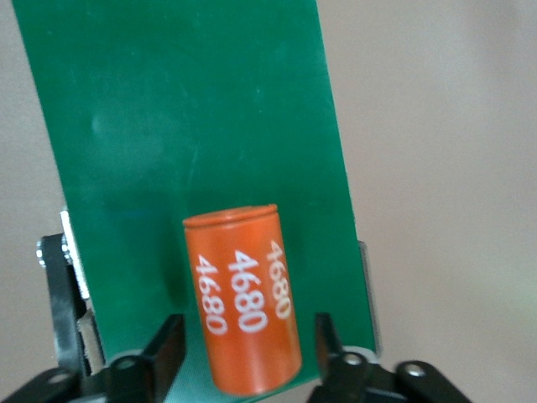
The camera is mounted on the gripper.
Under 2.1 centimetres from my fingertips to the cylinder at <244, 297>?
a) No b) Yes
a)
